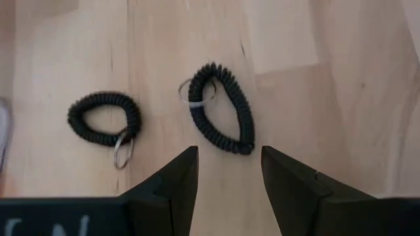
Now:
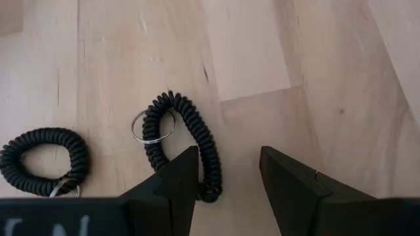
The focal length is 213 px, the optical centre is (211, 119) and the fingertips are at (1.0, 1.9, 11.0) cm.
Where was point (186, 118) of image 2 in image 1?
[226, 86]
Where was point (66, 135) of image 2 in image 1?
[122, 98]
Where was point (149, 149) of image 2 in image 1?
[193, 111]
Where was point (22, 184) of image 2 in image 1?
[88, 136]
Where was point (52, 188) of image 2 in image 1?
[114, 140]
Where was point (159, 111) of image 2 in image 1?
[203, 79]
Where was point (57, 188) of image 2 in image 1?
[121, 139]
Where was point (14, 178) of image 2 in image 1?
[81, 131]
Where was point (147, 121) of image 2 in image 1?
[193, 87]
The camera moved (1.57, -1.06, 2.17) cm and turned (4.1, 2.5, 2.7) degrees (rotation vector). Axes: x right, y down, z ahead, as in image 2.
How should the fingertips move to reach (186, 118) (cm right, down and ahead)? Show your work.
Match in image 1: (226, 86)
Lens distortion: small
With the camera's turn undone = (226, 86) rotated by (-4.1, -2.5, -2.7) degrees = (215, 101)
Shift in x = 215 - 186 = 29 px
Pixels from centre = 215 - 211 = 4 px
Depth = (focal length * move right - pixels from centre * move ahead) / shift = (213 * 1.57 - 4 * 2.17) / 29 = (334.41 - 8.68) / 29 = 325.73 / 29 = 11.2 cm
Right of the camera = (x - centre x) * depth / focal length = (186 - 211) * 11.2 / 213 = -1.3 cm
Down from the camera = (y - centre y) * depth / focal length = (118 - 119) * 11.2 / 213 = -0.1 cm
Offset = (right, down, depth) - fingertips = (-1.3, -0.1, 11.2) - (1.0, 1.9, 11.0) = (-2.3, -2.0, 0.2) cm
Is that point where the fingertips would close? maybe
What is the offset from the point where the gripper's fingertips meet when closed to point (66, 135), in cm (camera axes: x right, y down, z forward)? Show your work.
Match in image 1: (122, 98)
Lens distortion: small
With the camera's turn undone = (122, 98) rotated by (-4.1, -2.5, -2.7) degrees = (111, 118)
Shift in x = 111 - 66 = 45 px
Pixels from centre = 111 - 211 = -100 px
Depth = (focal length * move right - pixels from centre * move ahead) / shift = (213 * 1.57 - (-100) * 2.17) / 45 = (334.41 - (-217)) / 45 = 551.41 / 45 = 12.3 cm
Right of the camera = (x - centre x) * depth / focal length = (66 - 211) * 12.3 / 213 = -8.4 cm
Down from the camera = (y - centre y) * depth / focal length = (135 - 119) * 12.3 / 213 = 0.9 cm
Offset = (right, down, depth) - fingertips = (-8.4, 0.9, 12.3) - (1.0, 1.9, 11.0) = (-9.4, -1.0, 1.3) cm
Is that point where the fingertips would close? no
